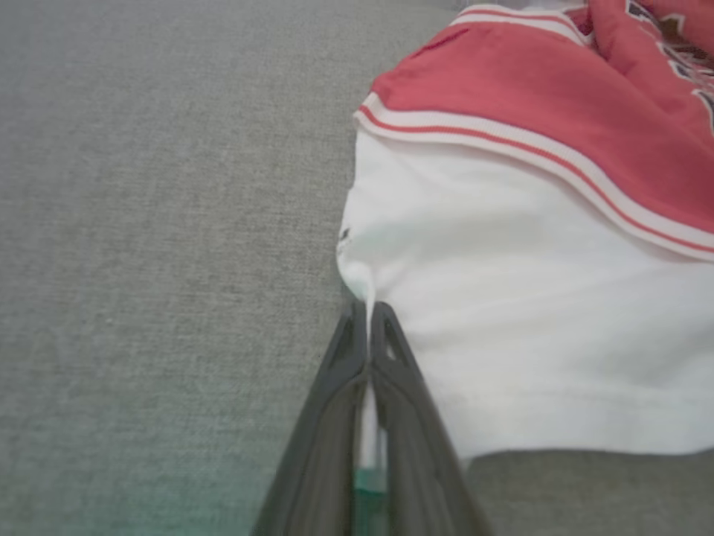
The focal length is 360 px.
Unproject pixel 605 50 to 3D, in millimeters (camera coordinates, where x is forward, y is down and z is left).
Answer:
(168, -103, -118)

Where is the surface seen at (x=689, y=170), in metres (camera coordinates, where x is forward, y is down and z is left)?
(0.120, -0.034, -0.114)

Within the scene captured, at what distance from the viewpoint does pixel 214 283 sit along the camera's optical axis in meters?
0.100

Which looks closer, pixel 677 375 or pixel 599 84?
pixel 677 375

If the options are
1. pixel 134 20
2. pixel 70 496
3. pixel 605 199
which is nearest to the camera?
pixel 70 496

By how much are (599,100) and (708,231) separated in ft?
0.194

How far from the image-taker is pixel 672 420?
85 millimetres

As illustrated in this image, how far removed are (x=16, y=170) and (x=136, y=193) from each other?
4.3 cm

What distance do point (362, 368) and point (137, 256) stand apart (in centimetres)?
7.2

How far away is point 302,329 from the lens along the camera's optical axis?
0.095 m

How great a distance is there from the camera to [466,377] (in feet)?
0.291

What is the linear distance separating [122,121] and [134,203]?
45 millimetres

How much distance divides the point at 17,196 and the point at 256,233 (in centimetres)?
7.6

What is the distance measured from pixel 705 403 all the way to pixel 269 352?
113 millimetres

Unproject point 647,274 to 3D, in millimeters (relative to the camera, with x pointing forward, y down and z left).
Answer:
(105, 2, -88)

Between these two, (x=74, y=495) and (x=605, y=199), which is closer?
(x=74, y=495)

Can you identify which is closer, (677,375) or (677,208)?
(677,375)

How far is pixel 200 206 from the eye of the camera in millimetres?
115

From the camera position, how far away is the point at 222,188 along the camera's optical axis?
120 millimetres

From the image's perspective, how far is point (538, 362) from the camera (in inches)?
3.57

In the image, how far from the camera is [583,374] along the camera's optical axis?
0.089 meters

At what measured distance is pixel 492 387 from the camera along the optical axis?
87 millimetres

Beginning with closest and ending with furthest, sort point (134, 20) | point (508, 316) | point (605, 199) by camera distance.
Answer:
point (508, 316), point (605, 199), point (134, 20)
